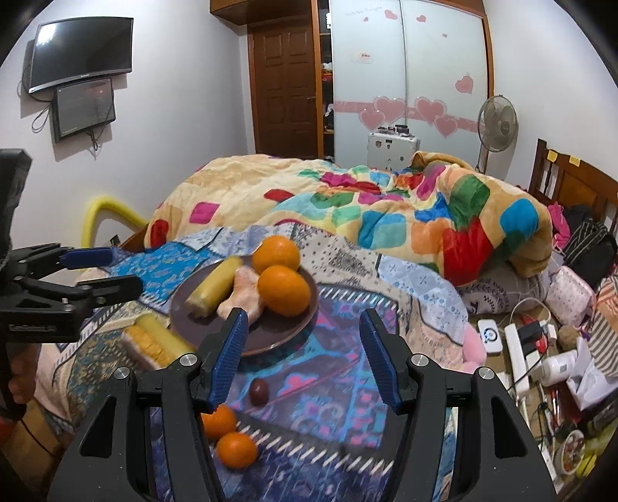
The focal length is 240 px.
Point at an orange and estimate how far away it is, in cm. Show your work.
Location: (284, 292)
Edges: (258, 279), (309, 303)
Size in the image = √((309 − 258)² + (303 − 279)²) = 56 px
True size ≈ 6.2 cm
Depth = focal length × true size ÷ size in the image = 240 × 6.2 ÷ 56 = 26.6 cm
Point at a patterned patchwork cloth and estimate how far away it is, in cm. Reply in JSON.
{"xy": [445, 216], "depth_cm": 54.5}
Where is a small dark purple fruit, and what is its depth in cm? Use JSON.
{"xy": [258, 389], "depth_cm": 19.2}
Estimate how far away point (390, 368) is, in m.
0.074
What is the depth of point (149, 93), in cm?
110.0
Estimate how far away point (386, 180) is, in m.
0.953
